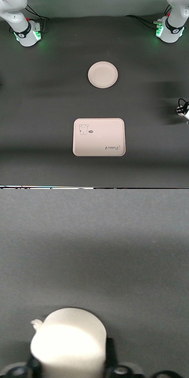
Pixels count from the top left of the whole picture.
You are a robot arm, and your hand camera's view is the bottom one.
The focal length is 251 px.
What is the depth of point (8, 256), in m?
0.146
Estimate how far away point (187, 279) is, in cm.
14.7
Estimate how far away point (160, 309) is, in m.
0.152
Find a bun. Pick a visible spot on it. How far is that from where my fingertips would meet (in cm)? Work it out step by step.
Where the fingertips would meet: pixel (76, 363), depth ≈ 16.4 cm
Bun: pixel (69, 350), depth ≈ 12.5 cm
Forward = object depth − fingertip depth = 12.5 − 16.4 = -3.9 cm
Right of the fingertips ≈ -0.1 cm
Down from the fingertips ≈ -2.1 cm
Total distance = √(forward² + right² + down²) = √((-3.9)² + (-0.1)² + (-2.1)²) = 4.4 cm
